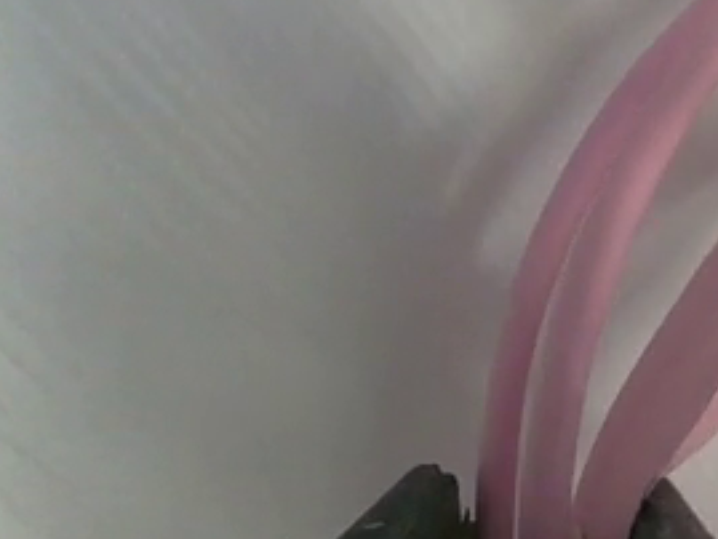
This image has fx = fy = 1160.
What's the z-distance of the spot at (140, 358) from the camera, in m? 0.158 m.
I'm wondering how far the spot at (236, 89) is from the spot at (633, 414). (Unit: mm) 64 mm.
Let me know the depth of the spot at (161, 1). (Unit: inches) 5.9 in.
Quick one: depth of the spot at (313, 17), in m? 0.151 m.
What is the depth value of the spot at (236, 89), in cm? 15.2 cm.
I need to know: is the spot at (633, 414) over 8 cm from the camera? Yes.
